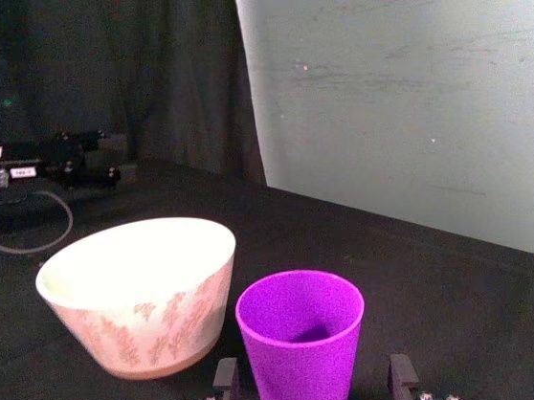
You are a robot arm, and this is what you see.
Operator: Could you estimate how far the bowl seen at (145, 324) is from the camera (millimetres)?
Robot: Depth: 218 millimetres.
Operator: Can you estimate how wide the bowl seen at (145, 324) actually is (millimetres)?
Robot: About 106 millimetres.
